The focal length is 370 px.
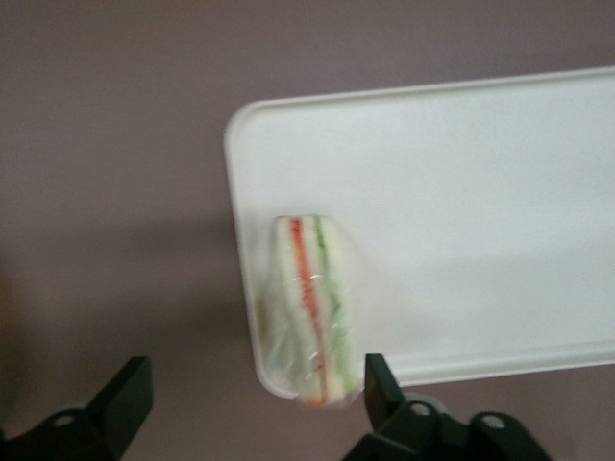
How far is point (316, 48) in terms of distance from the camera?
299 mm

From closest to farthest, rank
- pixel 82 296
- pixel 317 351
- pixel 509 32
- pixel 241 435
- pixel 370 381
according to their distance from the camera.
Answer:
1. pixel 370 381
2. pixel 317 351
3. pixel 509 32
4. pixel 82 296
5. pixel 241 435

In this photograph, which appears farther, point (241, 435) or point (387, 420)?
point (241, 435)

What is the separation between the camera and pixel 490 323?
346 millimetres

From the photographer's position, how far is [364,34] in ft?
0.98

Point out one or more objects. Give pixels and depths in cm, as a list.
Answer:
- pale triangular wrapped sandwich (314,305): 27.2 cm

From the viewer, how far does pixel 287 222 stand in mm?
319

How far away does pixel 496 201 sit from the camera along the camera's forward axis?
324mm

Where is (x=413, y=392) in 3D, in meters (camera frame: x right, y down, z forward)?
(0.101, 0.153, 0.361)

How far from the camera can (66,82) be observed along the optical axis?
0.987 feet

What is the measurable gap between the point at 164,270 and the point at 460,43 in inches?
12.43

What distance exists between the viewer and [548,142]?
31.5cm

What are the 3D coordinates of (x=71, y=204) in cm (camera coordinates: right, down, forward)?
(-20.6, -2.7, 32.0)

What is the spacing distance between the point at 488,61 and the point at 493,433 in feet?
0.99

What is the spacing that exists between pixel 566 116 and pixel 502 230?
0.11 m

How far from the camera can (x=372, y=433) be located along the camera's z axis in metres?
0.09

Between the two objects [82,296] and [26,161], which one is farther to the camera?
[82,296]

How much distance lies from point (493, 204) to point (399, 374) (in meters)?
0.18
